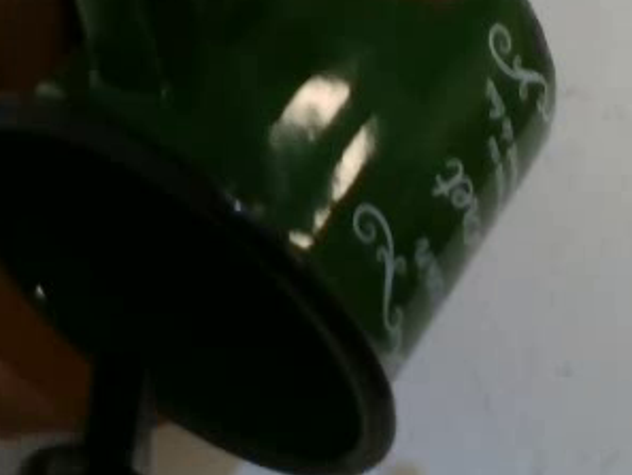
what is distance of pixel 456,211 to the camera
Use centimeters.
Approx. 21.2 cm
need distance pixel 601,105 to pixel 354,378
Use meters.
Approx. 0.184 m
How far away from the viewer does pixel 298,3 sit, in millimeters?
Approx. 204 mm
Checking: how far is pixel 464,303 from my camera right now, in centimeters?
Approx. 33.3 cm
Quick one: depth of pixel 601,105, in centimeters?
Approx. 35.7 cm
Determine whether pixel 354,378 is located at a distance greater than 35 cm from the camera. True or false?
False
